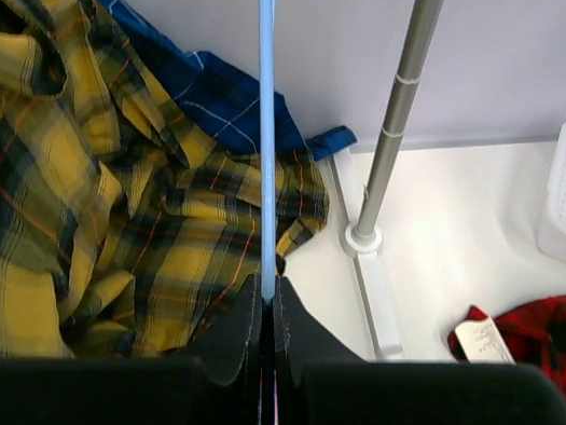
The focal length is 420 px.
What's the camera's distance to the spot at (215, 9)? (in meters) approx. 0.517 meters
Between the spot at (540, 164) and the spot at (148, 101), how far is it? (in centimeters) approx. 65.7 centimeters
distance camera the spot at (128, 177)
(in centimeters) approx. 54.1 centimeters
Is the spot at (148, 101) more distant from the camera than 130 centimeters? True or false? false
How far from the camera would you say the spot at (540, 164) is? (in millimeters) approx. 740 millimeters
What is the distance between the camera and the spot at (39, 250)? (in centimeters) approx. 26.9 centimeters
